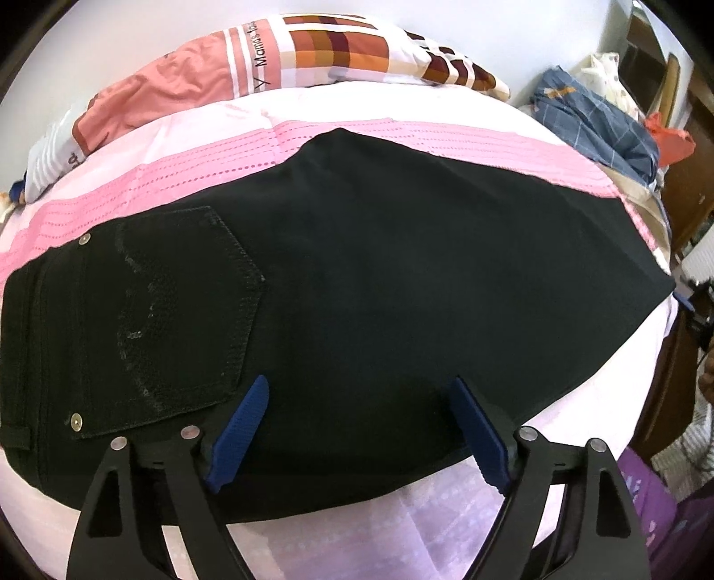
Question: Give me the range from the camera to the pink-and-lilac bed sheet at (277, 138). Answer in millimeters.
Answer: 230 mm

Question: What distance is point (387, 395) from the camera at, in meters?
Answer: 0.114 m

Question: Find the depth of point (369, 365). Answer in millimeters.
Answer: 119 mm

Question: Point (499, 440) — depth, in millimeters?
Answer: 69 mm

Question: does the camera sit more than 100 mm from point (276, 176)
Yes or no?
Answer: yes

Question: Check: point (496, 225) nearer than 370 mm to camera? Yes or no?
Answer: yes

